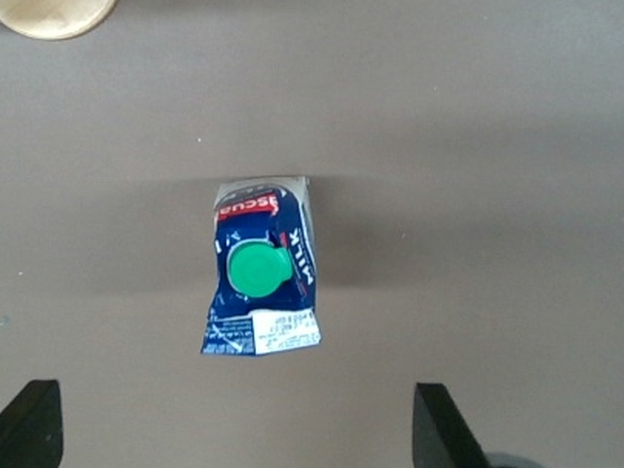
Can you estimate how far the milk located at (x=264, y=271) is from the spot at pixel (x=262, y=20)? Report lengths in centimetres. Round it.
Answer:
25 cm
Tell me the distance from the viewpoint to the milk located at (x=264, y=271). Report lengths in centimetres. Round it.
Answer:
34 cm
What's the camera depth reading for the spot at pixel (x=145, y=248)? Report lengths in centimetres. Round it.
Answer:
54 cm
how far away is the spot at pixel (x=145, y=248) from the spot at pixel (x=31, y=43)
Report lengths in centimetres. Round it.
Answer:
20 cm
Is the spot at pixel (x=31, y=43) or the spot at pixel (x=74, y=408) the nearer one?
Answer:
the spot at pixel (x=31, y=43)
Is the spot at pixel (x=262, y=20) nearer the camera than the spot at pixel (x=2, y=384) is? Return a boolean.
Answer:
true
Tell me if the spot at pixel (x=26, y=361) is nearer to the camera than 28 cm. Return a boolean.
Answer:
false
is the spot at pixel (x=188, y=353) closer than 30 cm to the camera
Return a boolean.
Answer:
false
